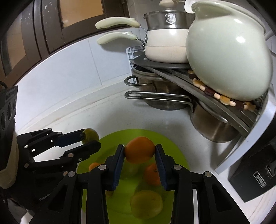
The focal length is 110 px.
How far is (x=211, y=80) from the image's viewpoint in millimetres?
112

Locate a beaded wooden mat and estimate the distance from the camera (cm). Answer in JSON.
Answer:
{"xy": [222, 98], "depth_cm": 11.0}

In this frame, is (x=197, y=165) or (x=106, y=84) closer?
(x=197, y=165)

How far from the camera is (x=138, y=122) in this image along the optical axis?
288mm

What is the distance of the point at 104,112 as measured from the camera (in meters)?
0.34

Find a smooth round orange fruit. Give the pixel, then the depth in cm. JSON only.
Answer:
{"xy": [139, 149], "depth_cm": 10.8}

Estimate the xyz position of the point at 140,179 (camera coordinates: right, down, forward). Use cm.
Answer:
(0.1, 11.2, 17.3)

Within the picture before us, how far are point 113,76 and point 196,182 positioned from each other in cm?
41.0

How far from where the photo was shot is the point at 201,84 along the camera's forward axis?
0.14 m

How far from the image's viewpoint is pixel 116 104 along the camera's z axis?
36.3cm

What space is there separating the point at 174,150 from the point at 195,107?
10.6 centimetres

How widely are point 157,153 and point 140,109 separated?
0.23m

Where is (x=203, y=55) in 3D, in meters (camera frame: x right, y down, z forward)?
(0.079, -0.078, 0.096)

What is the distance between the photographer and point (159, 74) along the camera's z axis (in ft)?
0.69

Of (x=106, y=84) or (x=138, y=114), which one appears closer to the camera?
(x=138, y=114)

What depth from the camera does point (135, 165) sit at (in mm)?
161

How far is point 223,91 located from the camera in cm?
10.5

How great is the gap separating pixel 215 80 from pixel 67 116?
47.1cm

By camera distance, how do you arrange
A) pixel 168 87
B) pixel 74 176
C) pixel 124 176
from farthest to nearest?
pixel 168 87 > pixel 124 176 > pixel 74 176

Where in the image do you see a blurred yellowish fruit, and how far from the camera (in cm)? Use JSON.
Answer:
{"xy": [146, 204], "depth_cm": 10.5}
